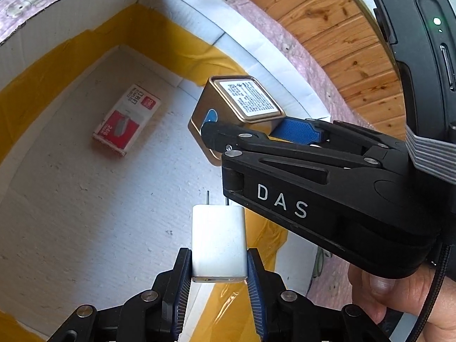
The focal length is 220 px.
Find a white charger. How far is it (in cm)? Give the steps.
Position in the image: (218, 226)
Endpoints: (192, 243), (246, 243)
Span in pixels = 246 − 192 = 54 px
Physical span ≈ 2.9 cm
Distance from the camera = focal length × physical span ÷ span in pixels = 220 × 2.9 ÷ 54 = 11.8 cm
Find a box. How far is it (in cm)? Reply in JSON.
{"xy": [130, 114], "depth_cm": 18.2}
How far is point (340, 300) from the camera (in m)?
0.406
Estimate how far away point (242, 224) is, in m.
0.121
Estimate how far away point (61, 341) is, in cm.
4.8
